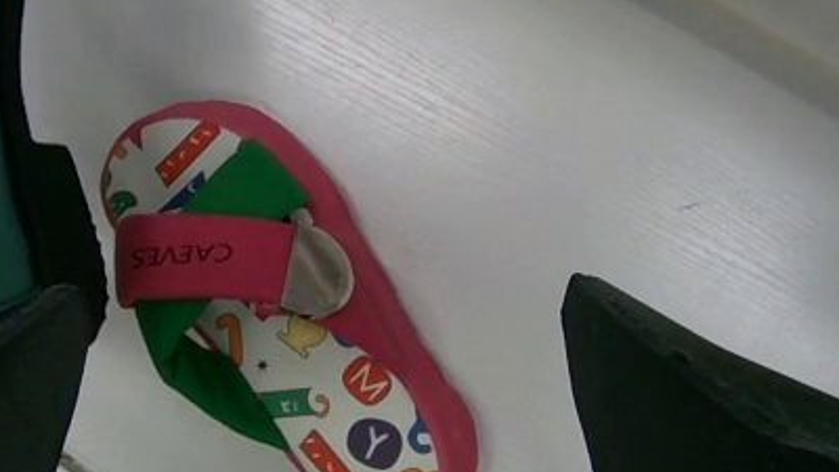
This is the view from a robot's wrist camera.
From fingertips to the flip-flop seen at [233, 189], what's the distance?

roughly 25.5 cm

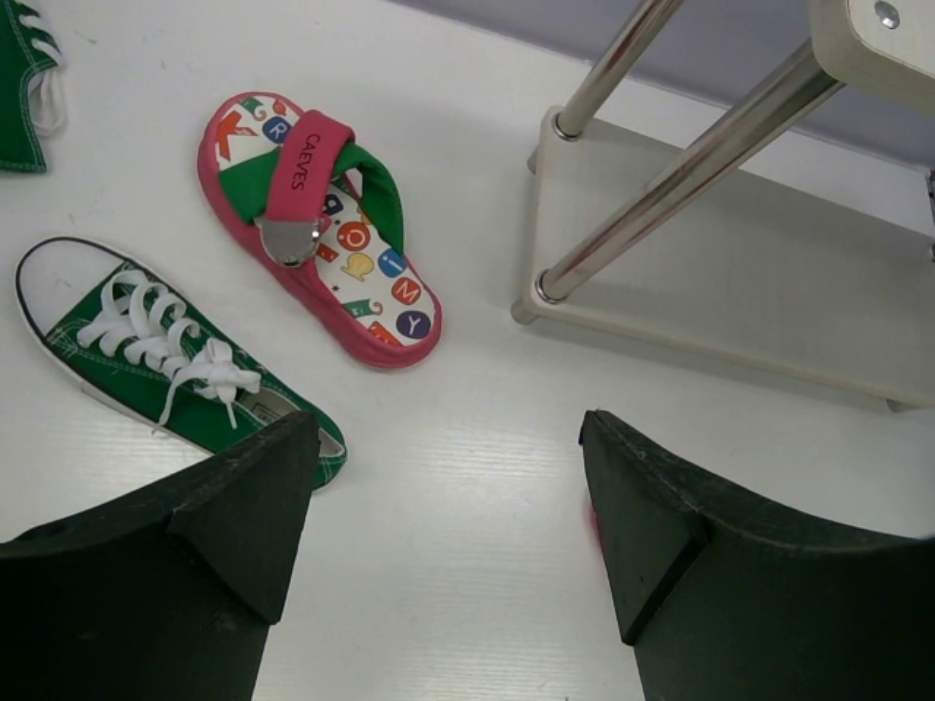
From fingertips to the flip-flop seen at [278, 161], what's the distance?

roughly 33.6 cm

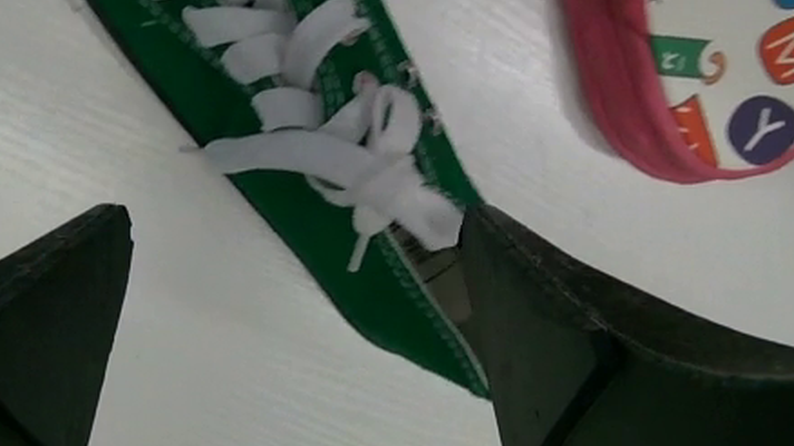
From fingertips to the flip-flop seen at [702, 26], what's the distance?

roughly 16.3 cm

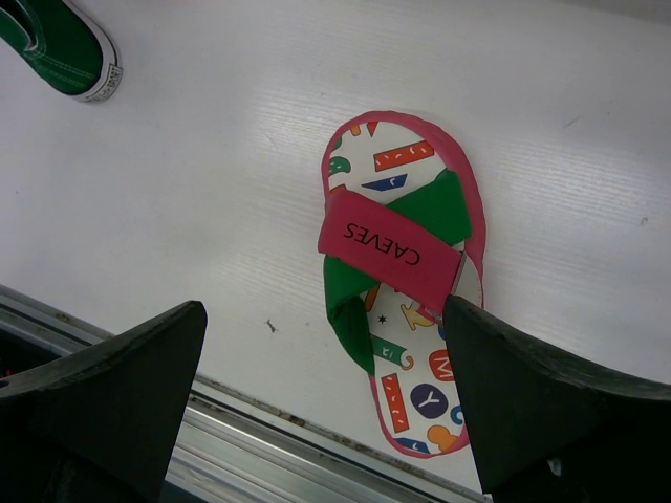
From fingertips to the green sneaker seen at [59, 41], what's the distance?

roughly 34.7 cm

